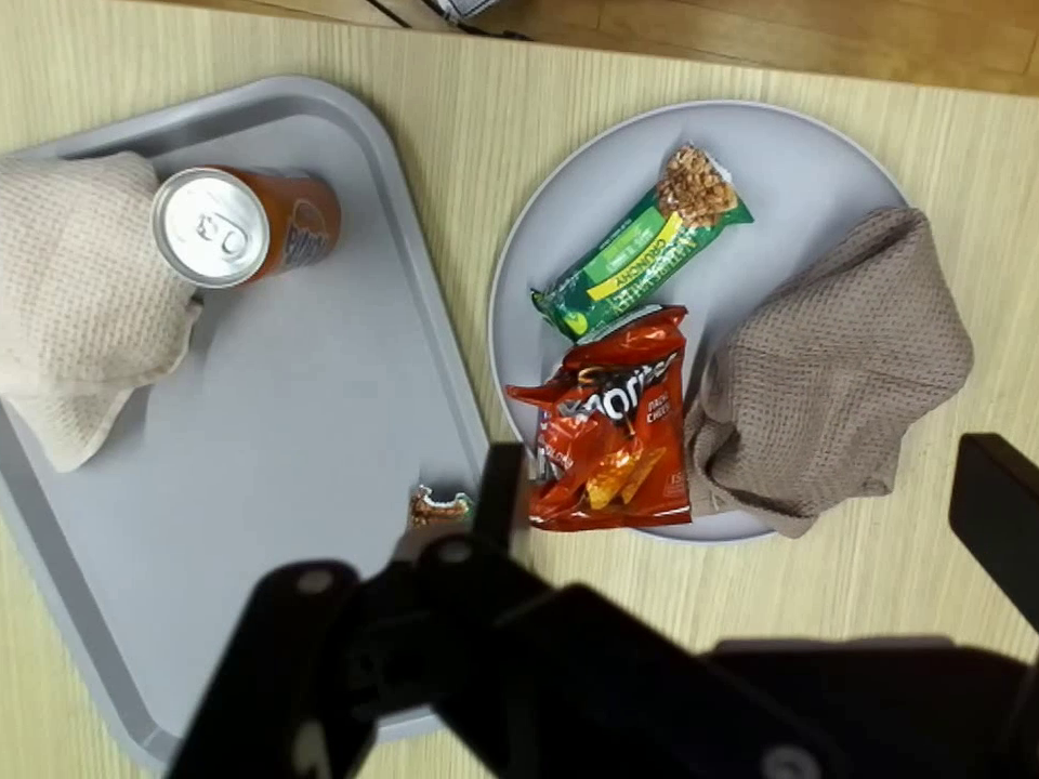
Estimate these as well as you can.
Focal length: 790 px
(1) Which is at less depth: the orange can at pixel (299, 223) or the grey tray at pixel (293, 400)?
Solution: the orange can
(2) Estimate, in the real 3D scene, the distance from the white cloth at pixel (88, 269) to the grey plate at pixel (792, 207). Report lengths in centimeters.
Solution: Best guess: 37.8 cm.
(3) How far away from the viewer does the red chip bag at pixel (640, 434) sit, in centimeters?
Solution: That's 43.5 cm.
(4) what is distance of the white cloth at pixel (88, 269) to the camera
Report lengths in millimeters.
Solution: I'd say 399 mm.
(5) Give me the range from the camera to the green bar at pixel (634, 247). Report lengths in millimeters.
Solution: About 439 mm from the camera.
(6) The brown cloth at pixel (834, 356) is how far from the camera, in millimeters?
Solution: It's roughly 426 mm from the lens.
